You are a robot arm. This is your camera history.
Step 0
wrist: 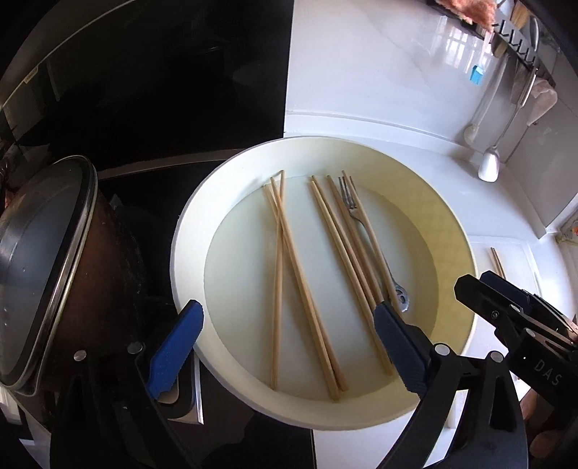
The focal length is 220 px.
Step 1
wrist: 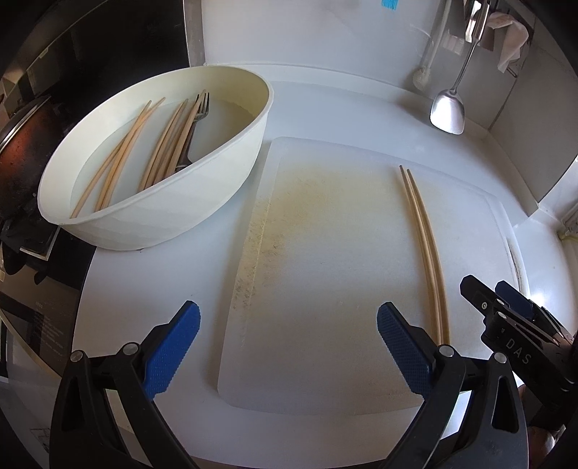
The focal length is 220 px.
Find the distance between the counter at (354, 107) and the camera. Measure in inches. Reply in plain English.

Looking through the camera, the counter at (354, 107) is about 13.1 inches away.

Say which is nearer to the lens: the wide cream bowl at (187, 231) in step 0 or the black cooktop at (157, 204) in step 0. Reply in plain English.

Between the wide cream bowl at (187, 231) in step 0 and the black cooktop at (157, 204) in step 0, the one more in the foreground is the wide cream bowl.

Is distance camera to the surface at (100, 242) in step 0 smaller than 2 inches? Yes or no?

No.

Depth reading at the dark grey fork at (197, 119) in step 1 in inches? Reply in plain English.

The z-distance from the camera to the dark grey fork at (197, 119) in step 1 is 9.3 inches.

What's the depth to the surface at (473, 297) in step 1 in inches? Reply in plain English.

The distance between the camera and the surface at (473, 297) in step 1 comes out to 4.9 inches.

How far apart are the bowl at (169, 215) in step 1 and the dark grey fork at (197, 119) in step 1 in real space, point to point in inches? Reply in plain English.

The straight-line distance between the bowl at (169, 215) in step 1 and the dark grey fork at (197, 119) in step 1 is 6.7 inches.

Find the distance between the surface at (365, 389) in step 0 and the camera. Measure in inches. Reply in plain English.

Along the camera's viewing axis, the surface at (365, 389) in step 0 is 6.2 inches out.

